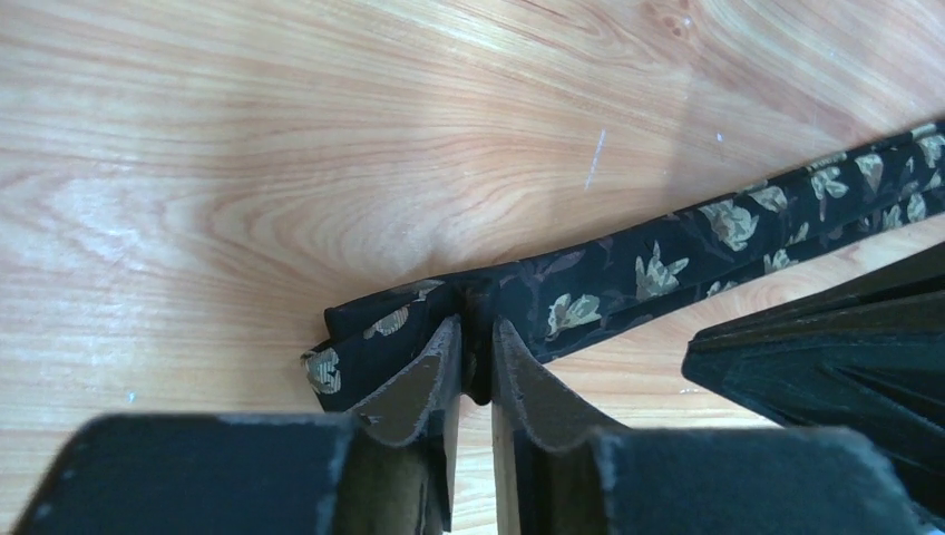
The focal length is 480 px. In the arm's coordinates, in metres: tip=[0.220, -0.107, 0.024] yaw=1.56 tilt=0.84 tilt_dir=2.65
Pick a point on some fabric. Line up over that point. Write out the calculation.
Fabric: at (575, 294)
Spot straight below the gripper: (476, 327)
Error right in the image ≈ 0.042 m
Error up in the image ≈ 0.005 m
Image right, in the arm's axes = (cos(yaw), sin(yaw)) = (cos(1.56), sin(1.56)) = (0.011, 1.000)
Image up, in the arm's axes = (-sin(yaw), cos(yaw)) = (-1.000, 0.011)
Move = error right × image right + error up × image up = 0.042 × (0.011, 1.000) + 0.005 × (-1.000, 0.011) = (-0.005, 0.042) m
Target = tip + move = (0.220, -0.107) + (-0.005, 0.042) = (0.215, -0.065) m
Length of the move = √((-0.005)² + 0.042²) = 0.042 m
Lined up before the move (within 0.02 m)? 0.042 ≥ 0.02, so no
